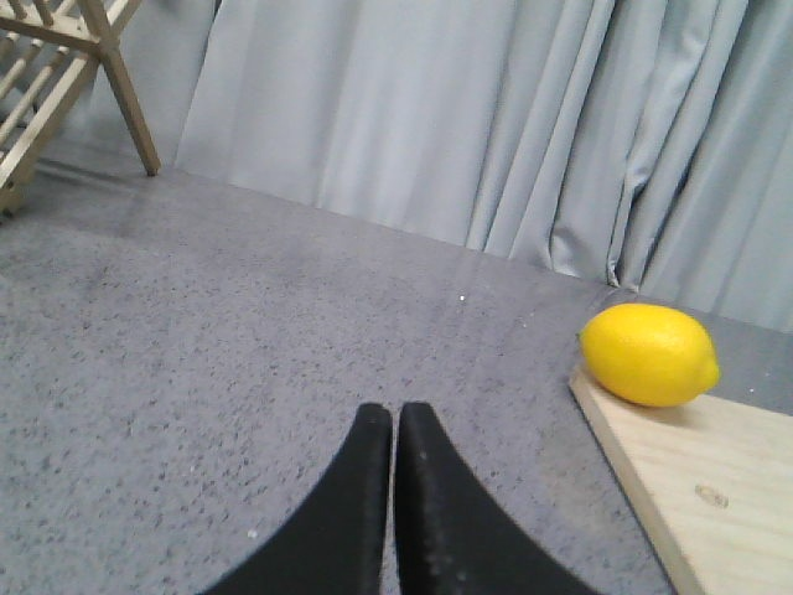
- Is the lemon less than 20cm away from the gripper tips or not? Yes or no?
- no
